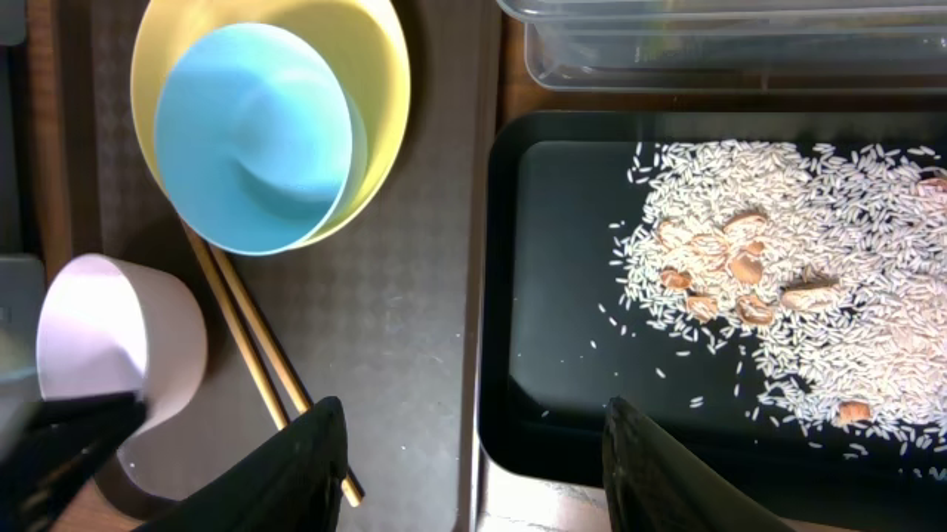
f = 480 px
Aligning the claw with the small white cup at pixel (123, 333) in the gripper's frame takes 24.9 cm to the left and 11.6 cm down.
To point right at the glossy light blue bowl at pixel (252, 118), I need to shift 13.7 cm to the left and 3.0 cm up.
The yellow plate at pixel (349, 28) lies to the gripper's left.
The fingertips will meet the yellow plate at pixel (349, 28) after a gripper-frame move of 7.1 cm to the left, 8.0 cm up and 23.8 cm forward.
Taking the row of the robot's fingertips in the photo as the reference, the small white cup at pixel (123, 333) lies above it.
